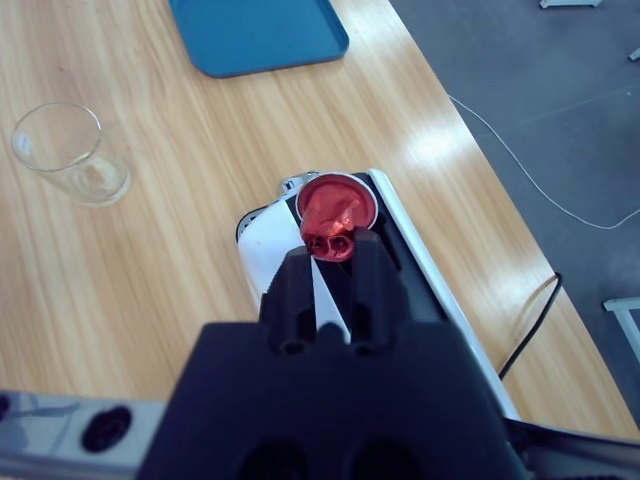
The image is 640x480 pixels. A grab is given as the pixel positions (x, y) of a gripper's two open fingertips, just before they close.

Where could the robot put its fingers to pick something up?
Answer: [[523, 304], [541, 337]]

